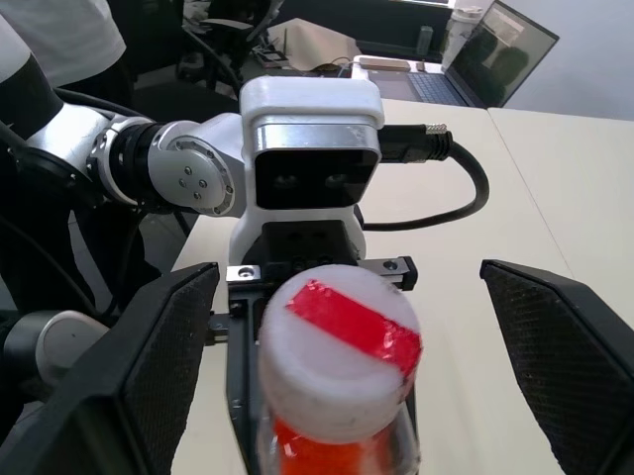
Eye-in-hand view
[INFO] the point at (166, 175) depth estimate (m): 0.253
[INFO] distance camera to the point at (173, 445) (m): 0.071
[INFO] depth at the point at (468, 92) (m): 0.983
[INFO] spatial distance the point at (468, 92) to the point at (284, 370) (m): 1.060
